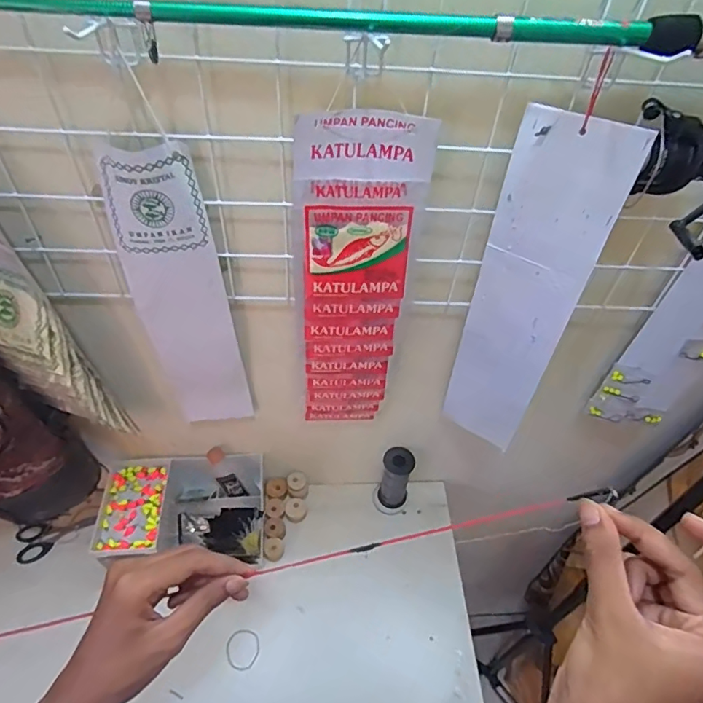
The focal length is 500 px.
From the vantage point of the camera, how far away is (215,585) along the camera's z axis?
1.186 feet

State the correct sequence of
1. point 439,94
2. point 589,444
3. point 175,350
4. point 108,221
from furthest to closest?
point 589,444, point 175,350, point 108,221, point 439,94

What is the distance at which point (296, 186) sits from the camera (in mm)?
444

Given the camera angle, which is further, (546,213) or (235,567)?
(546,213)

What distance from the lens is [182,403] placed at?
2.234 ft

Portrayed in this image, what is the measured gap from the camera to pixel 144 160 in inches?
16.28

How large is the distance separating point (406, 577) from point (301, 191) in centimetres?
58.0

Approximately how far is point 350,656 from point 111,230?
24.85 inches

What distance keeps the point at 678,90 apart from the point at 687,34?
0.05 meters

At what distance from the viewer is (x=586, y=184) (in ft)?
1.38

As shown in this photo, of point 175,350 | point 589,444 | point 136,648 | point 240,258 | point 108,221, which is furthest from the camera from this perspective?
point 589,444

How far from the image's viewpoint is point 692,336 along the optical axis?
0.58 meters

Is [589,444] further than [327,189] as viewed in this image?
Yes

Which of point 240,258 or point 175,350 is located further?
point 175,350

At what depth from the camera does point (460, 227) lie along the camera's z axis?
52.0cm

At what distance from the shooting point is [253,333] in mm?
616

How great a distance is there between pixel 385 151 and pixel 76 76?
247 millimetres

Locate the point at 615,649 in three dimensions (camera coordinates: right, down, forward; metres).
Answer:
(0.136, 0.154, 0.258)

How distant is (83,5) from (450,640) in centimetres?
79.6

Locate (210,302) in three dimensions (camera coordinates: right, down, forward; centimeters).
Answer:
(-14.8, -5.1, 53.3)

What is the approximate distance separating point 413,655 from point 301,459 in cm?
32.1

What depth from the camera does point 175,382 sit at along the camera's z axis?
64.9 cm

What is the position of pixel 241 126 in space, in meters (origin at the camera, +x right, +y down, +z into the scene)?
(-0.092, -0.188, 0.424)
